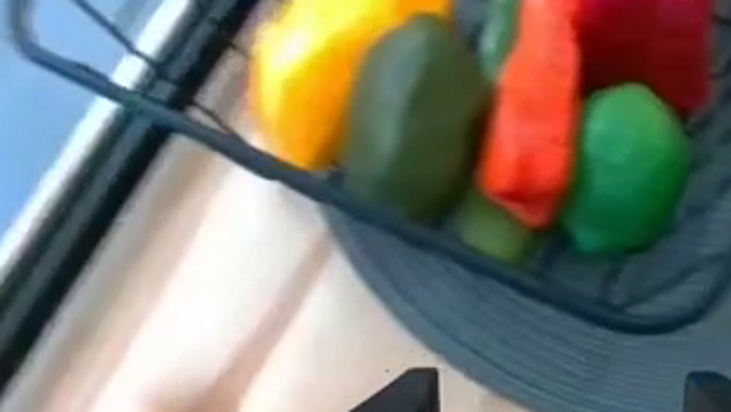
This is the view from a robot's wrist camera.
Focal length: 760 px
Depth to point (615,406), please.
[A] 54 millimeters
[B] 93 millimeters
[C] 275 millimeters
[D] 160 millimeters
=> [C]
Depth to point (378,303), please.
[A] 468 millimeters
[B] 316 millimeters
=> [B]
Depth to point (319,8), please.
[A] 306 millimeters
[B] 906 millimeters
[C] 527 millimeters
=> [A]
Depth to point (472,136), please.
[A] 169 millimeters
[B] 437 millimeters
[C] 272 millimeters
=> [C]
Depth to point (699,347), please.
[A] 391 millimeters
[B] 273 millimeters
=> [B]
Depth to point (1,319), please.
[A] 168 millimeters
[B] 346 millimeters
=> [B]
